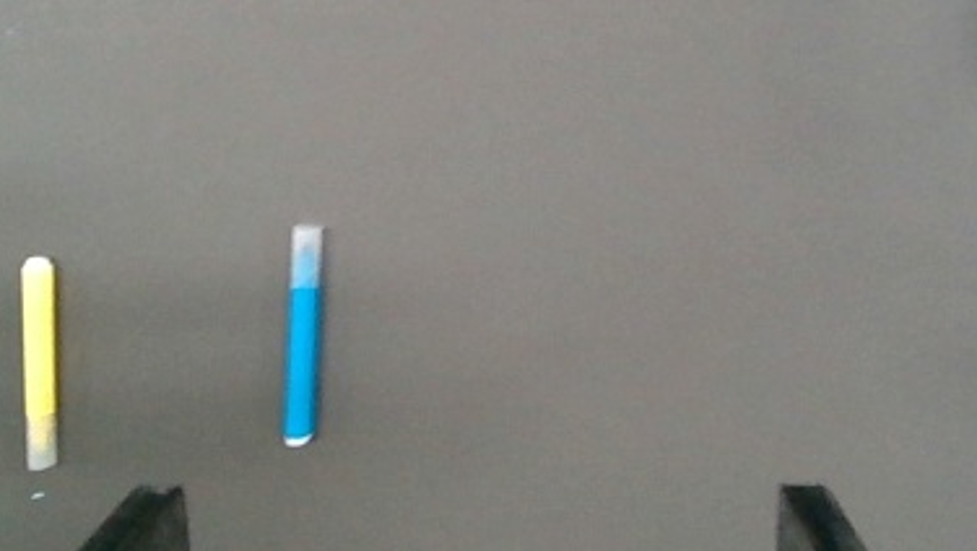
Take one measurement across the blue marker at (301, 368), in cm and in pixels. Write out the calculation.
Real span ≈ 13.2 cm
Edges: (299, 446), (306, 227)
Span in the image = √((306 - 299)² + (446 - 227)²) = 219 px
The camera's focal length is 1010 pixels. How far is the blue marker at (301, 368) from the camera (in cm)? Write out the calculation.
Depth = focal length · real span / span in the image = 1010 · 13.2 / 219 = 60.9 cm
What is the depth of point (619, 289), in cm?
57.2
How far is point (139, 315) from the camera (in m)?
0.597
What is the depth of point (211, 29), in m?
0.562
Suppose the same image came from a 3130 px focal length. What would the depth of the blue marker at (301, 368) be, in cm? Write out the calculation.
Depth = focal length · real span / span in the image = 3130 · 13.2 / 219 = 188.7 cm
